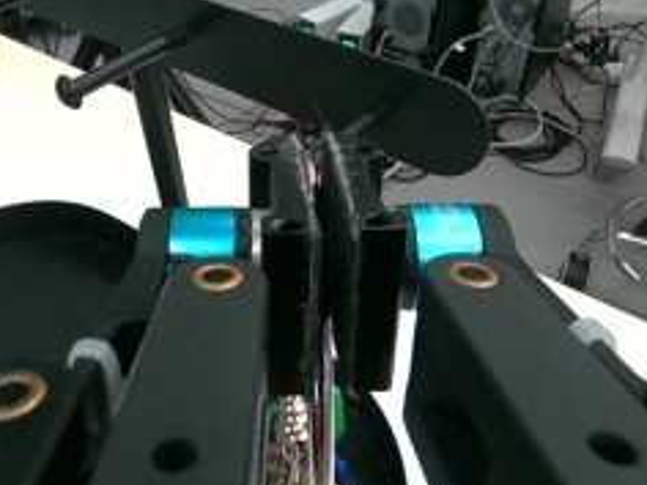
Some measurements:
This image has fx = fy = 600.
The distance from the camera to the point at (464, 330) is 7 centimeters.
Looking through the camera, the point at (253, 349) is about 6 centimeters away.
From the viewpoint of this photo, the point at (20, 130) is 45 centimeters away.
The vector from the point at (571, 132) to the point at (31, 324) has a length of 148 centimeters.
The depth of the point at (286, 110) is 16 centimeters.
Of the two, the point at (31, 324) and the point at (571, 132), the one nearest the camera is the point at (31, 324).
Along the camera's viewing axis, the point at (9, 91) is 49 centimeters out.
